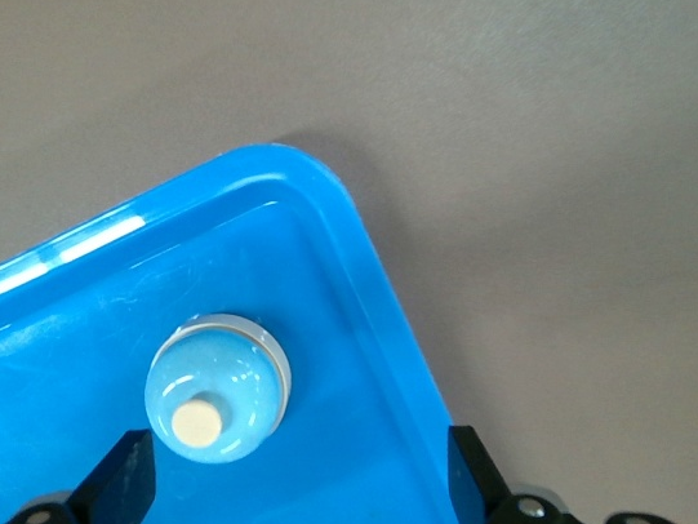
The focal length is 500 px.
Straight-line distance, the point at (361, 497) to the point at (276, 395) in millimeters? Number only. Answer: 77
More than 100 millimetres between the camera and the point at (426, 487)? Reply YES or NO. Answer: YES
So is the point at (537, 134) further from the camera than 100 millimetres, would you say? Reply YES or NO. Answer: YES
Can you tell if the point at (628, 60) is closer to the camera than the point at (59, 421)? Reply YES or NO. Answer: YES
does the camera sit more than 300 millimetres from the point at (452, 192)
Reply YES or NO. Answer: NO
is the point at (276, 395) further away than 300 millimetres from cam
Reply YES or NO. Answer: NO
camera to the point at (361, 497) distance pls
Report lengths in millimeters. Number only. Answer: 249
